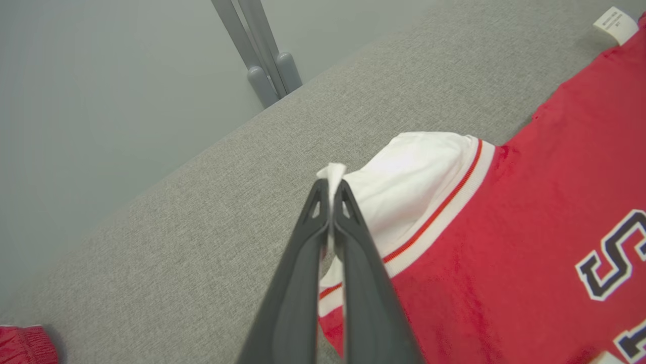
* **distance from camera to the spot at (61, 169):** 0.426 m.
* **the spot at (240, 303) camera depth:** 0.168 m.
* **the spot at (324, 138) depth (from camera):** 0.231 m.
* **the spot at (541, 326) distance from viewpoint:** 0.128 m.
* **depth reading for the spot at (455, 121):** 0.210 m.
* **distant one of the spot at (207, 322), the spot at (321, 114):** The spot at (321, 114).
